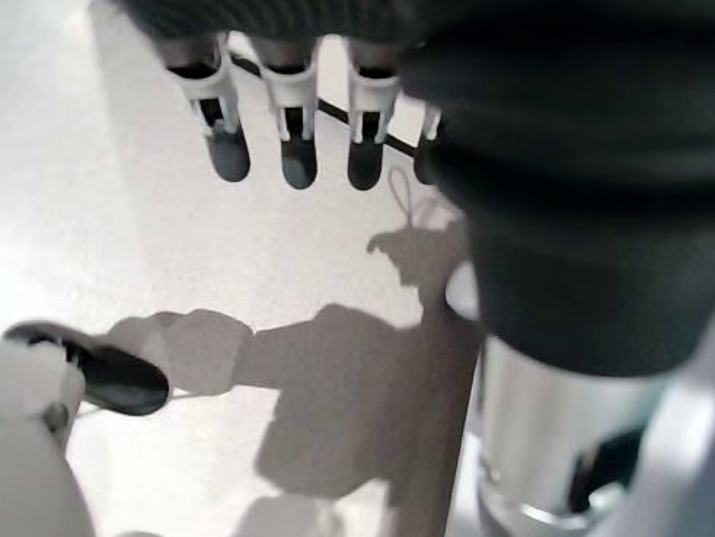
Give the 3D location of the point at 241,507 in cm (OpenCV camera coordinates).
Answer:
(-15.0, 30.9, 53.1)

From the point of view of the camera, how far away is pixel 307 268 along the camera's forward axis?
2.103ft

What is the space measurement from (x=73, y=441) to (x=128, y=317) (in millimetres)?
159

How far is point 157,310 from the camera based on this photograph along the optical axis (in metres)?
0.554

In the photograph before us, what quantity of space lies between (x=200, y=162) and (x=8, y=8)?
280 mm

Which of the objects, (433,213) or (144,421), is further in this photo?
(433,213)

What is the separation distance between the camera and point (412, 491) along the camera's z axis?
61.6 centimetres

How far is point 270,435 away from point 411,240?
1.191 ft

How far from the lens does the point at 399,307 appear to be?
678mm

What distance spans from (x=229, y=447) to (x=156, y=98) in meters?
0.470

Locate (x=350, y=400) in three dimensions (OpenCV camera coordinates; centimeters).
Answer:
(-1.0, 19.1, 61.8)

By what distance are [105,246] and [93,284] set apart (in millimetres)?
50

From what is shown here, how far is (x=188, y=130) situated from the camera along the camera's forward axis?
2.041ft

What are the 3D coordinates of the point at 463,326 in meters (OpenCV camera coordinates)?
(0.168, 0.094, 0.705)

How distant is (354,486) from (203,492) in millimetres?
206

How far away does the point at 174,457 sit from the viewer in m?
0.518

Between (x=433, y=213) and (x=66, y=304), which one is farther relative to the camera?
(x=433, y=213)

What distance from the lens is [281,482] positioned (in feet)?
1.826

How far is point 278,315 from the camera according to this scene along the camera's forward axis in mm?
610

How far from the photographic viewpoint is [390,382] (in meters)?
0.645
